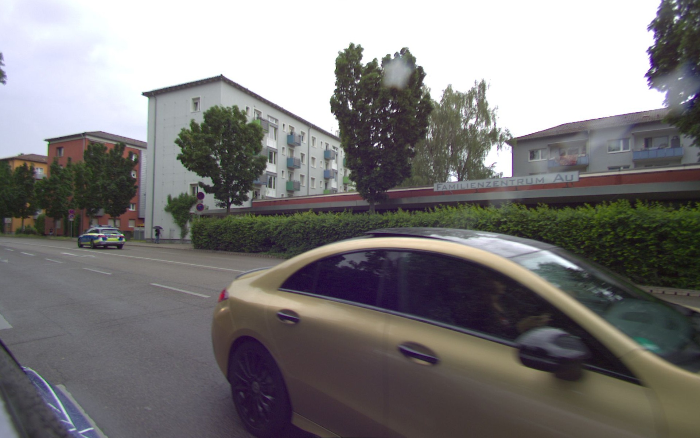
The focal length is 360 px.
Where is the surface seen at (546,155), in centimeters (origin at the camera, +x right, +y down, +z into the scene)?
(2342, -705, 4226)

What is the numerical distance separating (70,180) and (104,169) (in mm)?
19705

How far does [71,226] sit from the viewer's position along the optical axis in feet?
181

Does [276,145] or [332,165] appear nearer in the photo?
[276,145]

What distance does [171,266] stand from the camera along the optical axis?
13916 mm

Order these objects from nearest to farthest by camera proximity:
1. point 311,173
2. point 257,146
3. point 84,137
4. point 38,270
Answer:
point 38,270, point 257,146, point 311,173, point 84,137

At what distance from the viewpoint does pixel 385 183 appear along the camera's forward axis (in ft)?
57.3

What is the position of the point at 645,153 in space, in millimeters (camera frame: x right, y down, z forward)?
(29669, -6160, 35923)

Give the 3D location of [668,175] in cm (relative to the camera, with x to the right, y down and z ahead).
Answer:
(1210, -152, 1357)

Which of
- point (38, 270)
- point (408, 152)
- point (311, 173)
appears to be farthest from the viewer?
point (311, 173)

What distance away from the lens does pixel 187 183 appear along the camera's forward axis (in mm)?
35746

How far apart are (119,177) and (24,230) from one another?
149 feet

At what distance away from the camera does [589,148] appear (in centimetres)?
3934

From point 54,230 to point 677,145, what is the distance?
8173 cm

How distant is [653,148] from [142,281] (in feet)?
147

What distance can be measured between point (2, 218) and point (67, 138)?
22599mm

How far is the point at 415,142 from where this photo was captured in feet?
58.3

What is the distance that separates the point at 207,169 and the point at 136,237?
95.2 feet

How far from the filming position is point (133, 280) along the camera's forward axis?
33.8 feet

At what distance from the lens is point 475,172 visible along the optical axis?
3750 cm

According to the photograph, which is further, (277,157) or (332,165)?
(332,165)

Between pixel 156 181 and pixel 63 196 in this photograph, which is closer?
pixel 156 181

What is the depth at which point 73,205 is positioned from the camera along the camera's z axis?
5170 centimetres
